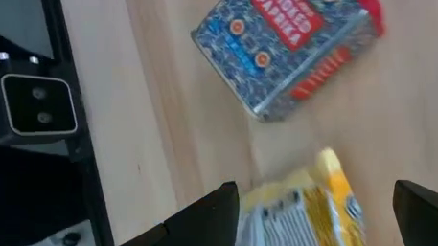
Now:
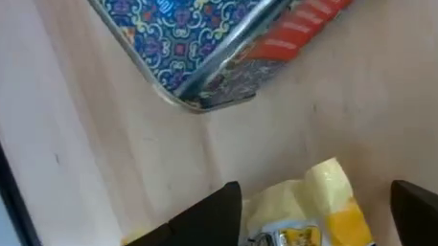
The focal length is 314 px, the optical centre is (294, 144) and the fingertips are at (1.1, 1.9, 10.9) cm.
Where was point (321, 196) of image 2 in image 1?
[324, 169]
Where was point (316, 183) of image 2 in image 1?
[321, 162]
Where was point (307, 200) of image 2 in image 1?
[314, 174]
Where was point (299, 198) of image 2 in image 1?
[310, 174]
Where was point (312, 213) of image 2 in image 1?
[318, 180]
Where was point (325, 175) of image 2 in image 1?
[326, 158]
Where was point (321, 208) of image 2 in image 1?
[324, 175]
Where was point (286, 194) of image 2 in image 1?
[303, 172]
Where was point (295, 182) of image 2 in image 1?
[307, 166]
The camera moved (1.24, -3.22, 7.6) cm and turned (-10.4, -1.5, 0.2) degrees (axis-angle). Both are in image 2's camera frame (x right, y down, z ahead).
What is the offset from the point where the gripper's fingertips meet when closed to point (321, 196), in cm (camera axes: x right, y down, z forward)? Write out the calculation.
Match in image 1: (324, 169)
Lens distortion: small
Without the rotation = (324, 169) rotated by (10.4, 1.5, -0.2) degrees = (332, 112)
Parallax in y = 112 - 196 = -84 px
Pixels from centre = 112 - 144 = -32 px
Depth = (focal length * move down - pixels from centre * move ahead) / parallax = (314 * (-3.22) - (-32) * 7.6) / (-84) = (-1011.08 - (-243.2)) / (-84) = -767.88 / (-84) = 9.1 cm
Right of the camera = (x - centre x) * depth / focal length = (321 - 294) * 9.1 / 314 = 0.8 cm
Down from the camera = (y - centre y) * depth / focal length = (196 - 144) * 9.1 / 314 = 1.5 cm
From the fingertips = (right, down, depth) - fingertips = (0.8, 1.5, 9.1) - (1.1, 1.9, 10.9) = (-0.3, -0.4, -1.8) cm
Would the fingertips close on that exact spot? yes
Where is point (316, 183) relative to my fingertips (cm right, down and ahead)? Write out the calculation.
Match in image 1: (321, 162)
Lens distortion: small
Without the rotation = (321, 162) rotated by (10.4, 1.5, -0.2) degrees = (329, 105)
Parallax in y = 105 - 183 = -78 px
Pixels from centre = 105 - 144 = -39 px
Depth = (focal length * move down - pixels from centre * move ahead) / parallax = (314 * (-3.22) - (-39) * 7.6) / (-78) = (-1011.08 - (-296.4)) / (-78) = -714.68 / (-78) = 9.2 cm
Right of the camera = (x - centre x) * depth / focal length = (316 - 294) * 9.2 / 314 = 0.6 cm
Down from the camera = (y - centre y) * depth / focal length = (183 - 144) * 9.2 / 314 = 1.1 cm
From the fingertips = (right, down, depth) - fingertips = (0.6, 1.1, 9.2) - (1.1, 1.9, 10.9) = (-0.5, -0.8, -1.7) cm
Would the fingertips close on that exact spot? maybe
